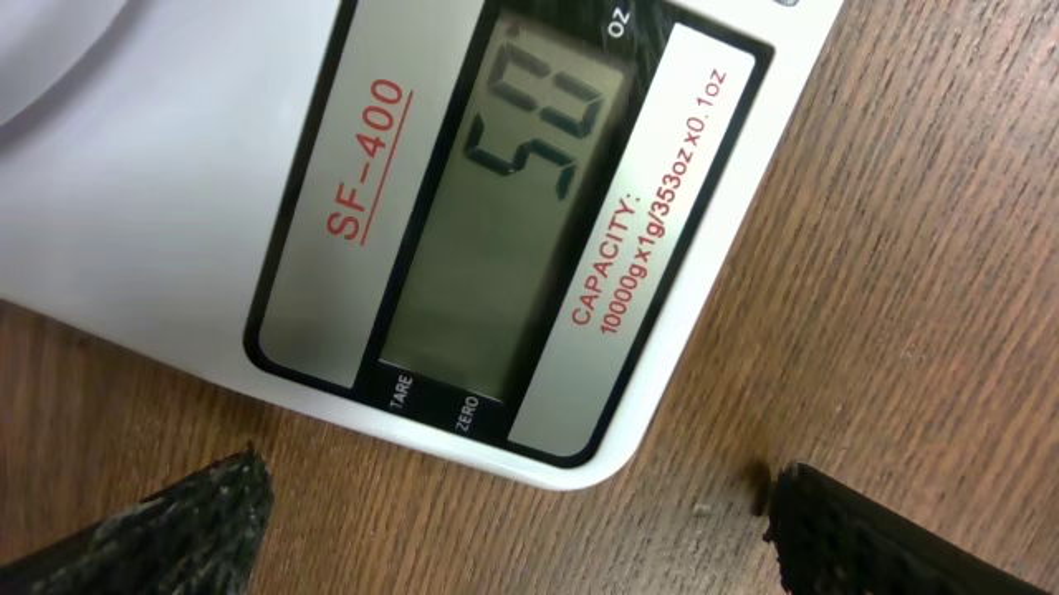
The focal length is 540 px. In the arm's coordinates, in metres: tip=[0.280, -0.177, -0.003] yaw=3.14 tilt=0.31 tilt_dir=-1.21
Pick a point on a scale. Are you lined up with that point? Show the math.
Scale: pixel (381, 204)
Spot straight below the gripper: (529, 470)
Offset right in the image ≈ -0.018 m
Offset up in the image ≈ 0.050 m
Image right, in the arm's axes = (cos(yaw), sin(yaw)) = (cos(3.14), sin(3.14)) = (-1.000, 0.002)
Image up, in the arm's axes = (-sin(yaw), cos(yaw)) = (-0.002, -1.000)
Move = offset right * image right + offset up * image up = -0.018 * (-1.000, 0.002) + 0.050 * (-0.002, -1.000) = (0.018, -0.050) m
Goal = tip + move = (0.280, -0.177) + (0.018, -0.050) = (0.298, -0.227) m
Length of the move = sqrt(0.018^2 + (-0.050)^2) = 0.053 m
Lined up (within 0.02 m)? 0.053 >= 0.02, so no
